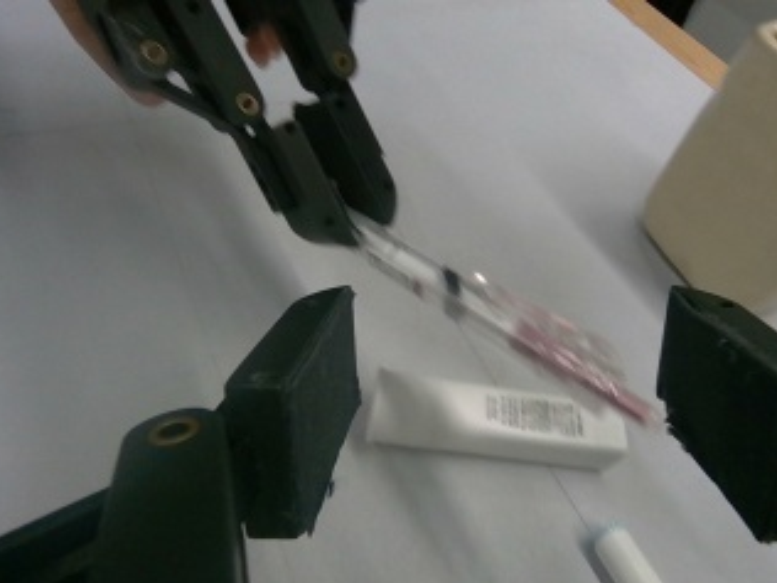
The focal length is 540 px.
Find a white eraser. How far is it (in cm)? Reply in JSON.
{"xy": [500, 419], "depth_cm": 17.7}
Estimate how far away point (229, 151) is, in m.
0.253
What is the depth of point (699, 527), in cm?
19.2
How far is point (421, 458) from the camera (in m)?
0.185
